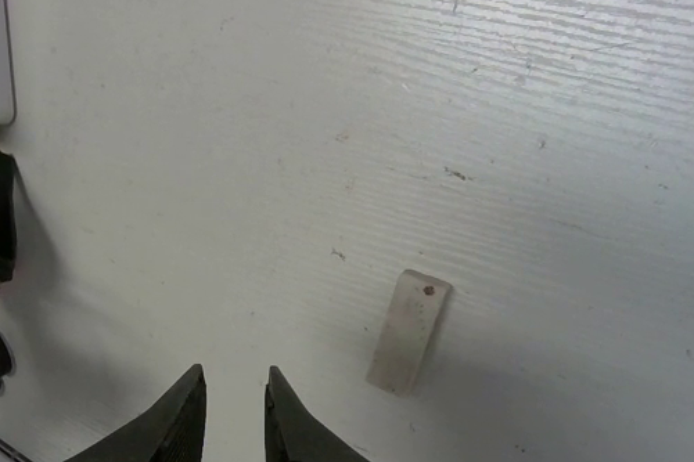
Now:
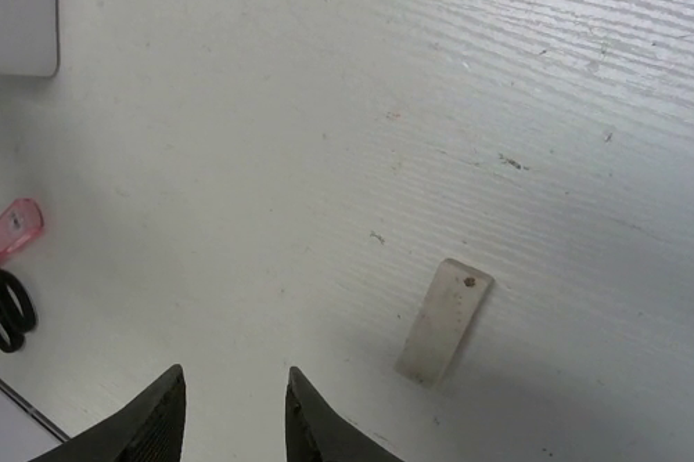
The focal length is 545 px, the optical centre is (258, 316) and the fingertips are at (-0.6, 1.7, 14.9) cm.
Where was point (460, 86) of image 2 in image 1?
[402, 106]
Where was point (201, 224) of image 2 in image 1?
[168, 255]
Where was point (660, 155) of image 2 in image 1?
[590, 158]
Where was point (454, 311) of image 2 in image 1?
[417, 320]
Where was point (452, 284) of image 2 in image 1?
[412, 293]
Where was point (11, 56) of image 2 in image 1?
out of view
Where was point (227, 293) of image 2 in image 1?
[200, 320]
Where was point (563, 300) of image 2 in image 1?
[518, 301]
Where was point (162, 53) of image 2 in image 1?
[117, 93]
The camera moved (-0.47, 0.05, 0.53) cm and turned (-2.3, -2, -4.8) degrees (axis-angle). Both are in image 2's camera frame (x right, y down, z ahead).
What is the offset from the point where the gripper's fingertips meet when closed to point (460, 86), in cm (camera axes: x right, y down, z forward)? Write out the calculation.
In image 1: (402, 106)
Lens distortion: small, but there's too little parallax to triangulate reliably
Estimated depth: about 20.5 cm
Right of the camera: about 7.7 cm
Down from the camera: about -8.8 cm
From the fingertips = (right, down, depth) - fingertips = (7.7, -8.8, 20.5) - (-0.6, 1.7, 14.9) = (8.3, -10.5, 5.6) cm
Would closing now pinch that exact spot? no
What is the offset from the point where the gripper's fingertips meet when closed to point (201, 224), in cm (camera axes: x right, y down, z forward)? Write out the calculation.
In image 1: (168, 255)
Lens distortion: small
With the camera's turn undone = (168, 255) rotated by (2.3, 2, 4.8) degrees = (193, 227)
Parallax in x = 193 - 201 = -8 px, too small to triangulate
Estimated depth: about 29.5 cm
Right of the camera = (x - centre x) * depth / focal length = (201 - 258) * 29.5 / 545 = -3.1 cm
Down from the camera = (y - centre y) * depth / focal length = (224 - 316) * 29.5 / 545 = -5.0 cm
From the fingertips = (right, down, depth) - fingertips = (-3.1, -5.0, 29.5) - (-0.6, 1.7, 14.9) = (-2.5, -6.7, 14.6) cm
Would closing now pinch that exact spot? no
